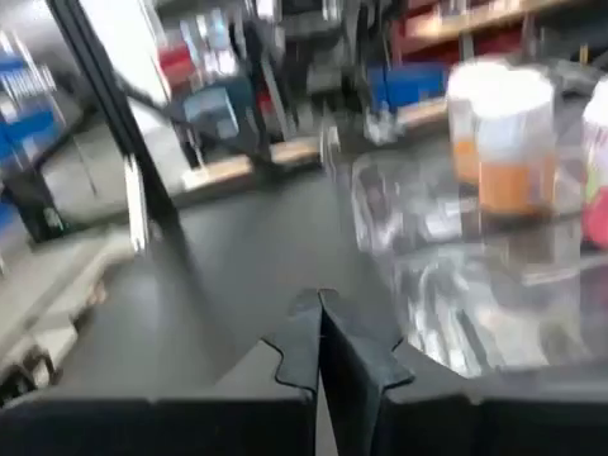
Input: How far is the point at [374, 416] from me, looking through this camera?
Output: About 6.1 cm
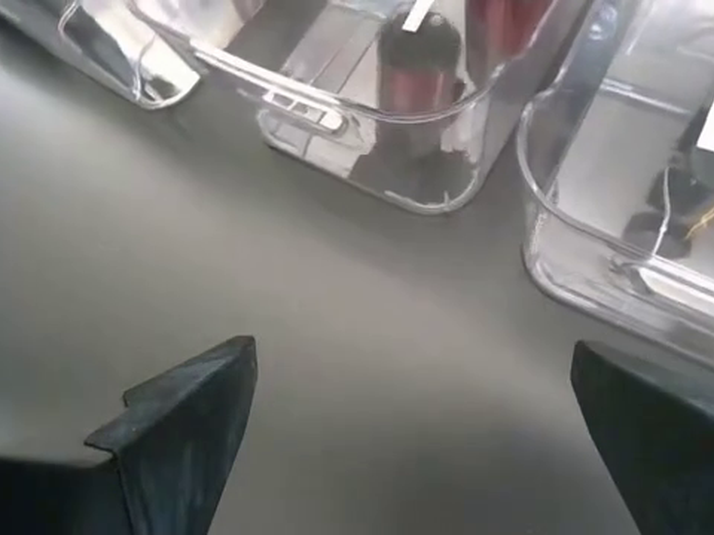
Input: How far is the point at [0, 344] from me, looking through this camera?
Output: About 29.3 cm
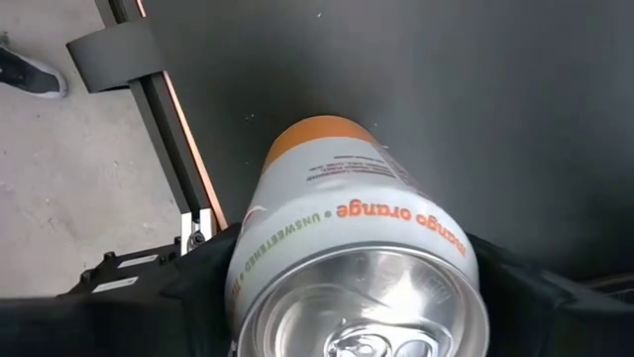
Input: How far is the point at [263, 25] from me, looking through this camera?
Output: About 15.7 cm
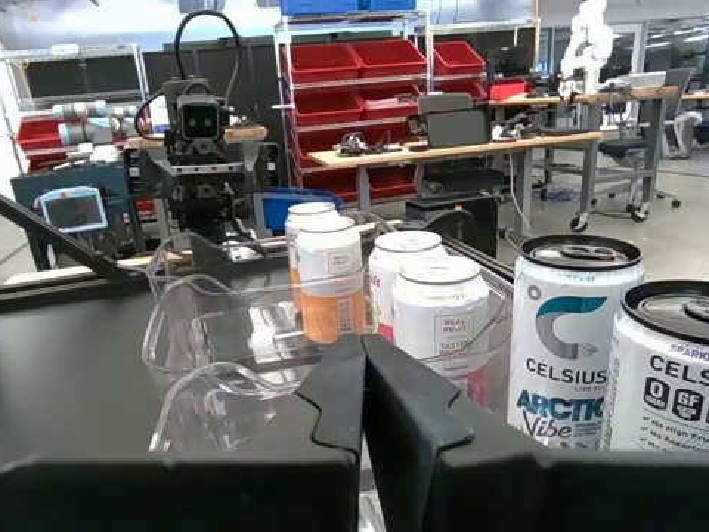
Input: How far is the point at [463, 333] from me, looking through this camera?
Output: About 30.5 cm
